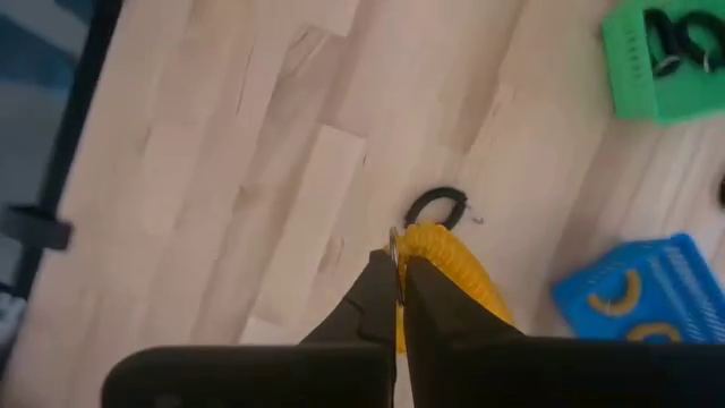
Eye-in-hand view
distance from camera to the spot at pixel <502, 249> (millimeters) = 345
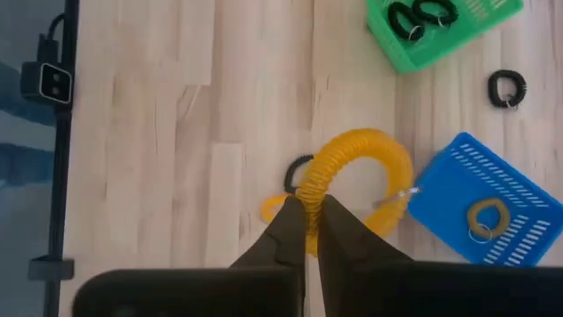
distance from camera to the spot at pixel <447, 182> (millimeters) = 379
